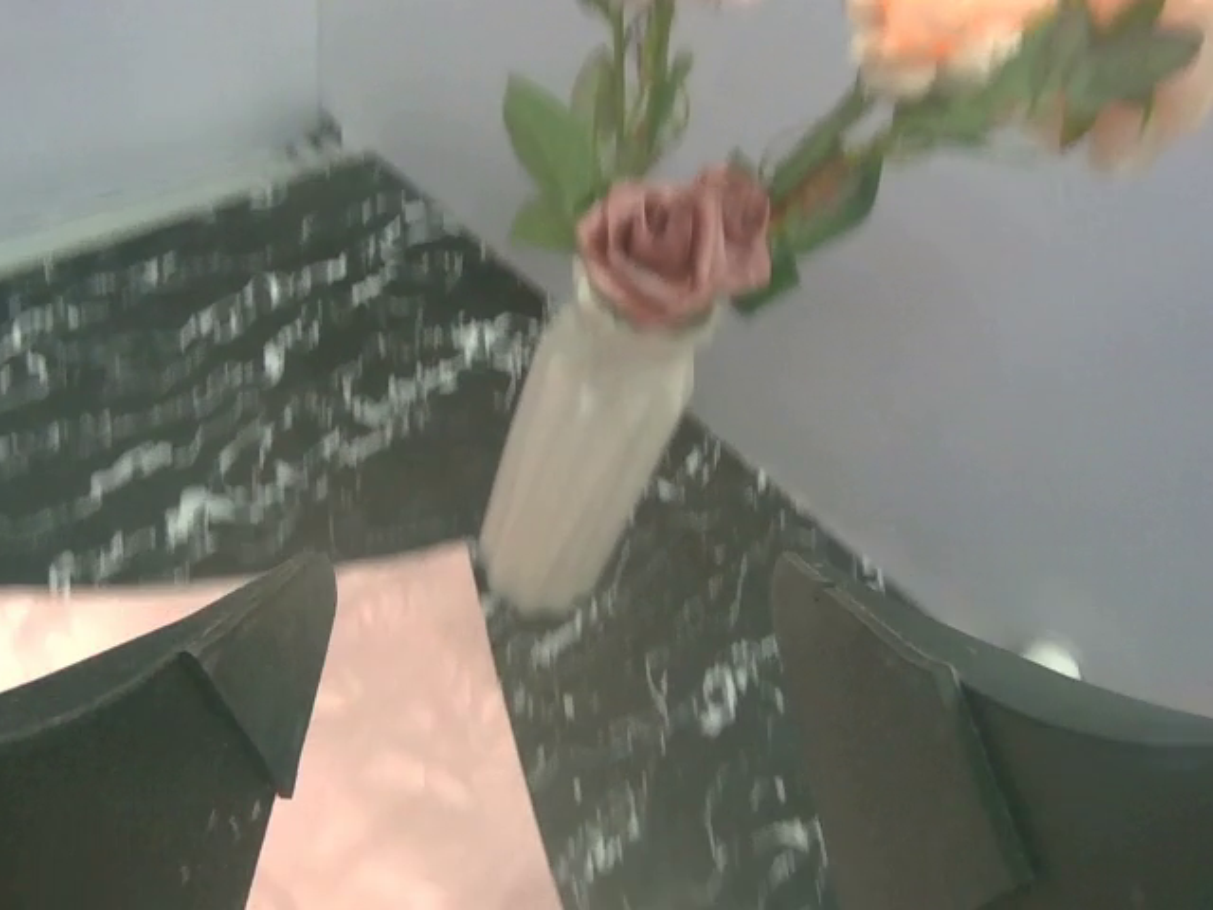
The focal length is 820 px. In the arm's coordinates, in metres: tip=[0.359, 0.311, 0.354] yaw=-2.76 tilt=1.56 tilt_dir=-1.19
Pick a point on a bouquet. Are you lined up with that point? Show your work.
Bouquet: pixel (1100, 76)
Going straight down, the gripper lands: below the picture
Gap right in the picture ≈ 0.171 m
Gap up in the picture ≈ 0.182 m
Picture right, in the arm's axes = (cos(yaw), sin(yaw)) = (cos(-2.76), sin(-2.76)) = (-0.928, -0.372)
Picture up, in the arm's axes = (-sin(yaw), cos(yaw)) = (0.372, -0.928)
Move = gap right × picture right + gap up × picture up = 0.171 × (-0.928, -0.372) + 0.182 × (0.372, -0.928) = (-0.091, -0.233) m
Goal = tip + move = (0.359, 0.311) + (-0.091, -0.233) = (0.268, 0.078) m
Distance to move = √((-0.091)² + (-0.233)²) = 0.250 m
Lined up (within 0.02 m)? 0.250 ≥ 0.02, so no
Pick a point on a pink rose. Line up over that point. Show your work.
Pink rose: pixel (730, 184)
Going straight down, the gripper lands: below the picture
Gap right in the picture ≈ 0.069 m
Gap up in the picture ≈ 0.179 m
Picture right, in the arm's axes = (cos(yaw), sin(yaw)) = (cos(-2.76), sin(-2.76)) = (-0.928, -0.372)
Picture up, in the arm's axes = (-sin(yaw), cos(yaw)) = (0.372, -0.928)
Move = gap right × picture right + gap up × picture up = 0.069 × (-0.928, -0.372) + 0.179 × (0.372, -0.928) = (0.003, -0.192) m
Goal = tip + move = (0.359, 0.311) + (0.003, -0.192) = (0.362, 0.119) m
Distance to move = √(0.003² + (-0.192)²) = 0.192 m
Lined up before the move (within 0.02 m)? 0.192 ≥ 0.02, so no
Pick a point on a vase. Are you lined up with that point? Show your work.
Vase: pixel (609, 387)
Going straight down, the gripper lands: below the picture
Gap right in the picture ≈ 0.057 m
Gap up in the picture ≈ 0.182 m
Picture right, in the arm's axes = (cos(yaw), sin(yaw)) = (cos(-2.76), sin(-2.76)) = (-0.928, -0.372)
Picture up, in the arm's axes = (-sin(yaw), cos(yaw)) = (0.372, -0.928)
Move = gap right × picture right + gap up × picture up = 0.057 × (-0.928, -0.372) + 0.182 × (0.372, -0.928) = (0.015, -0.190) m
Goal = tip + move = (0.359, 0.311) + (0.015, -0.190) = (0.374, 0.121) m
Distance to move = √(0.015² + (-0.190)²) = 0.191 m
Lined up (within 0.02 m)? 0.191 ≥ 0.02, so no
